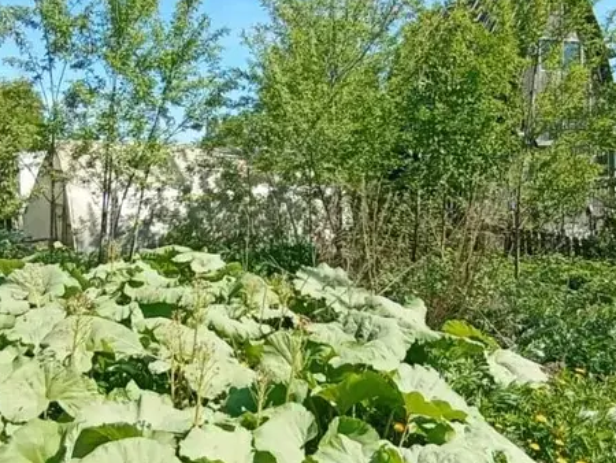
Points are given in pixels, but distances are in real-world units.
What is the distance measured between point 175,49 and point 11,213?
10.9 ft

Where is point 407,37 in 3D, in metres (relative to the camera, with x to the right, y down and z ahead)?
(1.29, -2.59, 8.33)

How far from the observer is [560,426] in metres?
2.69

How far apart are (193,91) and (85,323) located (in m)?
6.50

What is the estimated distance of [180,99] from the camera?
869cm

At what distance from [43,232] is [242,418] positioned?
955 cm

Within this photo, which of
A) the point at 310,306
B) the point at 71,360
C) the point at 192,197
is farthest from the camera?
the point at 192,197

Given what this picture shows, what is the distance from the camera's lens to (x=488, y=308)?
5.01 metres

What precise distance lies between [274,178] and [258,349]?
6719 mm

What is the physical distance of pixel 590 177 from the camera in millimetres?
6975

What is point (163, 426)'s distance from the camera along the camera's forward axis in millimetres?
2004

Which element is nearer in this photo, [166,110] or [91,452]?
[91,452]

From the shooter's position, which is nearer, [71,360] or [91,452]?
[91,452]

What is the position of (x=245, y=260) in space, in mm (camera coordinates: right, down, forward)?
(-631, 281, 6059)

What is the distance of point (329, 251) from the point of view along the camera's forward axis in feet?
19.3

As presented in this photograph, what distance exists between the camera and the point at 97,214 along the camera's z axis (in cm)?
972

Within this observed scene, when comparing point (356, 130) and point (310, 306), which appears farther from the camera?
point (356, 130)

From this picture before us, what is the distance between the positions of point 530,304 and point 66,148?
675 centimetres

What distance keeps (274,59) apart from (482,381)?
5.89 m

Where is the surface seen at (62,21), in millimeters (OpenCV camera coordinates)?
(-3325, -2832, 8062)

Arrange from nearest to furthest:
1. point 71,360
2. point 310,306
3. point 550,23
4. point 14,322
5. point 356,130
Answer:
point 71,360 → point 14,322 → point 310,306 → point 550,23 → point 356,130

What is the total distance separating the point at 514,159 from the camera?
645cm

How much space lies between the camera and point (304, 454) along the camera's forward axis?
6.71 ft
